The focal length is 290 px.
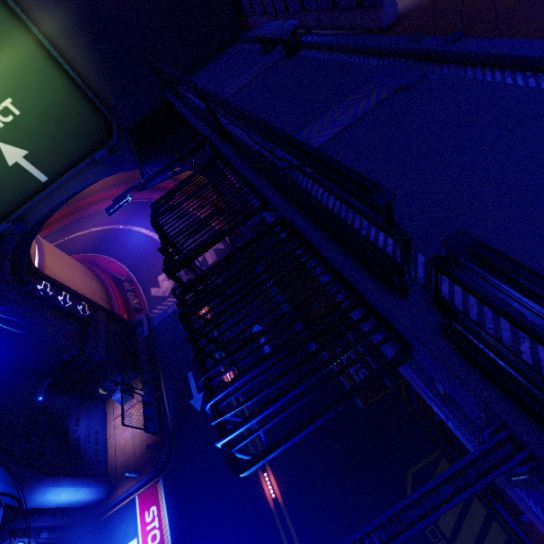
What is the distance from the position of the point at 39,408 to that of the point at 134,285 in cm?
1368

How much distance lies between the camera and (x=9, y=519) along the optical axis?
44.7ft

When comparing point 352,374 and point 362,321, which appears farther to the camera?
point 352,374

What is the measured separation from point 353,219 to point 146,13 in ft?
40.8

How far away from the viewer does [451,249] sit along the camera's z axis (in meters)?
1.46

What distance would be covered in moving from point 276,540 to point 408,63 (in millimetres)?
17444

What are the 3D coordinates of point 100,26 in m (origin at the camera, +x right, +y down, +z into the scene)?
(-6.06, -8.68, 10.31)

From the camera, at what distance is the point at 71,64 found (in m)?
10.5

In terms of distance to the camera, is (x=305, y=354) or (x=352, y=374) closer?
(x=352, y=374)

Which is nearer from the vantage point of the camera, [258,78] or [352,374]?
[258,78]

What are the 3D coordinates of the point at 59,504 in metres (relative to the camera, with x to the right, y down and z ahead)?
(-11.26, 12.32, 14.93)

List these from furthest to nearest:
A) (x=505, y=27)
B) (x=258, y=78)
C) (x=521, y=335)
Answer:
(x=258, y=78) → (x=505, y=27) → (x=521, y=335)

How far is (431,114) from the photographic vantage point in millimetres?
4276

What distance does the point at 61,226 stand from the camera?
48004 mm

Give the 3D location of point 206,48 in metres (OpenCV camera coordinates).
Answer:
(-2.67, -9.17, 11.94)

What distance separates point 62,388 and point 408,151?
75.5 ft

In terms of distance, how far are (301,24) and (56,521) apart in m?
25.2

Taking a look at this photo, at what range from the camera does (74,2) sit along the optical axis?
972 cm

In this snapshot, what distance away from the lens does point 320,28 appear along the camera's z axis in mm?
8072

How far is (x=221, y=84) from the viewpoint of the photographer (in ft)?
31.3

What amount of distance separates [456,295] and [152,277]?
94.9ft

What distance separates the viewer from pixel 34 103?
33.6 feet

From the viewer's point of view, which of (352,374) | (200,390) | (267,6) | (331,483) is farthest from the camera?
(200,390)
